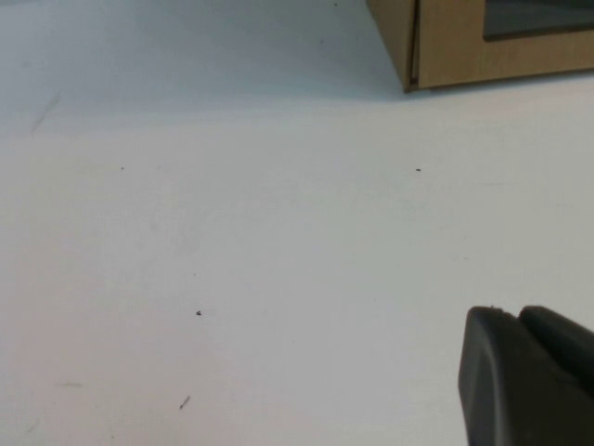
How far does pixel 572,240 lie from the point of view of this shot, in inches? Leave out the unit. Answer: 12.0
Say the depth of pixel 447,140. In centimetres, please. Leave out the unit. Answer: 38.5
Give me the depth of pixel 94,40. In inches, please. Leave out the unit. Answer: 22.6
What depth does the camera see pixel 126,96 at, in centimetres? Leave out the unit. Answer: 47.6
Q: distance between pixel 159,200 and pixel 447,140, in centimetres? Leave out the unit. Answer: 19.8
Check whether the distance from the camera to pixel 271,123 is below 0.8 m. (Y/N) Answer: Y
